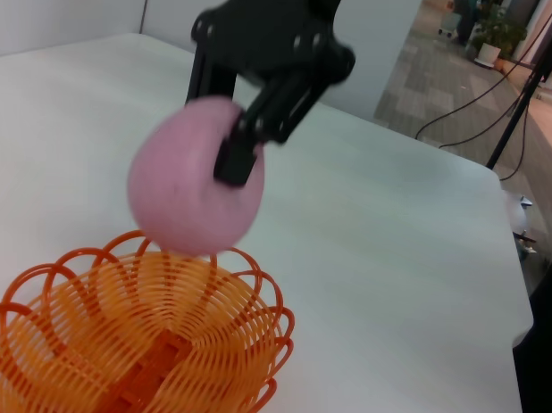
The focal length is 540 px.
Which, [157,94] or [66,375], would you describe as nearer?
[66,375]

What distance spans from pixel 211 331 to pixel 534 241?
189.3 centimetres

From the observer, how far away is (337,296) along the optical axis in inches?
14.50

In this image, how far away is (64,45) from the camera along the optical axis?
25.76 inches

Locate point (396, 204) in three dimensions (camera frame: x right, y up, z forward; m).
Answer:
(0.116, 0.002, 0.530)

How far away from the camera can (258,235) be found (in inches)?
16.05

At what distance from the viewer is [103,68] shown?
62.7 centimetres

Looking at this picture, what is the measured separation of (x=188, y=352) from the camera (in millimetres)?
272

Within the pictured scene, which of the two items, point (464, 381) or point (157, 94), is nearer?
point (464, 381)

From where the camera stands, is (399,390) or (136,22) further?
(136,22)

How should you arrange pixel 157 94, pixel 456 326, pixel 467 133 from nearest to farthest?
1. pixel 456 326
2. pixel 157 94
3. pixel 467 133

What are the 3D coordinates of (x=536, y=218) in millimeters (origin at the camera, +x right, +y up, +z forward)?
(1014, -49, 2159)

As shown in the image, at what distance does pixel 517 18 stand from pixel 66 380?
4.727 metres

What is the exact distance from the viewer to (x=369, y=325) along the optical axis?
1.151 ft

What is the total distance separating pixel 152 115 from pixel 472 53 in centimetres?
433.0

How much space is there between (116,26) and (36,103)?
11.17 inches

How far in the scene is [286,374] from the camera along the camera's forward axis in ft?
0.958

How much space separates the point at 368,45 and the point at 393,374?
1.729ft

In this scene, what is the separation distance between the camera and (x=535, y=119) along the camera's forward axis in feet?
12.267

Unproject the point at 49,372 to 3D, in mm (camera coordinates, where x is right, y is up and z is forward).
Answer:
(-96, -71, 232)

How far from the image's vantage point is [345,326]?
0.343m

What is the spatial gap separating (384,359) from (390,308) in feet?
0.178

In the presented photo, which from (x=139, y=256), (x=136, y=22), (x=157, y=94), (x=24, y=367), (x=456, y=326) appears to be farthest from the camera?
(x=136, y=22)
